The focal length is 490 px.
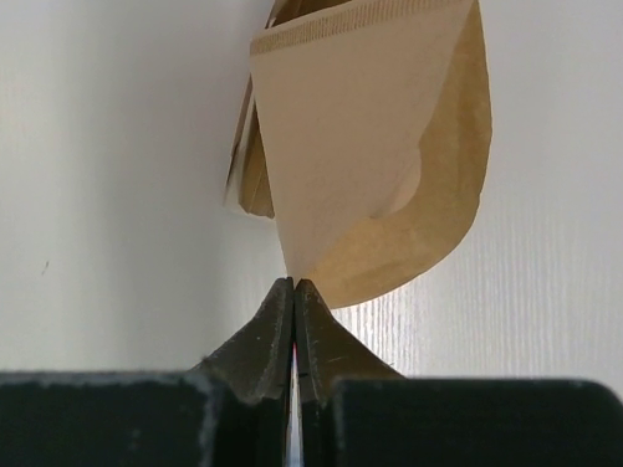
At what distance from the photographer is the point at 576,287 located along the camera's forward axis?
0.33m

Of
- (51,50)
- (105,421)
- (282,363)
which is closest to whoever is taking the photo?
(105,421)

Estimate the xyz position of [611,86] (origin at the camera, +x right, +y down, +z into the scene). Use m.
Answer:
(0.195, -0.096, 0.320)

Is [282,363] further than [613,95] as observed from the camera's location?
No

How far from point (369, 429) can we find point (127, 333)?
0.33 meters

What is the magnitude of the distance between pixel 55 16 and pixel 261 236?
0.629 feet

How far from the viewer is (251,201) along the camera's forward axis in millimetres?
312

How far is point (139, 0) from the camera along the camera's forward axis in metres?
0.30

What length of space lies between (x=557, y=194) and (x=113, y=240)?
0.970 ft

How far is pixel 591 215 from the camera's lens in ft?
1.07

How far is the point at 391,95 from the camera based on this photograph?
0.15m

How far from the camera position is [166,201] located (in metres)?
0.32

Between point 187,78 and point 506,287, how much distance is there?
0.826 ft

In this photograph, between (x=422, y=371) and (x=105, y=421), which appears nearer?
(x=105, y=421)

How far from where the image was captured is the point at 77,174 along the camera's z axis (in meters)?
0.31

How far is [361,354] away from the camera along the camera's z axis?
0.09 metres

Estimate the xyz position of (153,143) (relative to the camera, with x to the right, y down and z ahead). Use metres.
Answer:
(-0.102, -0.058, 0.312)

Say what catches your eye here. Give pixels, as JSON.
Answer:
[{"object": "coffee filter", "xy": [355, 145]}]
